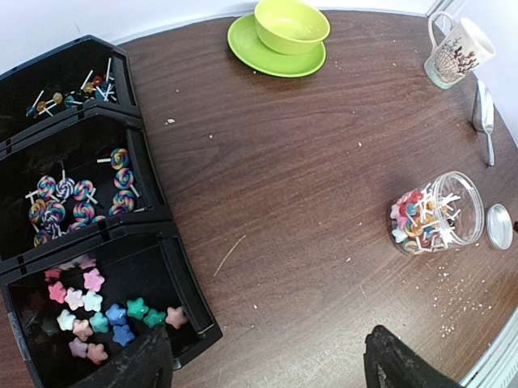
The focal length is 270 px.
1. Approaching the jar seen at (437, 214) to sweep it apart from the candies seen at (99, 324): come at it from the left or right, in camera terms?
Left.
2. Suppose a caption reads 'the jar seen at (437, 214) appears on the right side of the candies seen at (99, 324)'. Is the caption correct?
Yes.
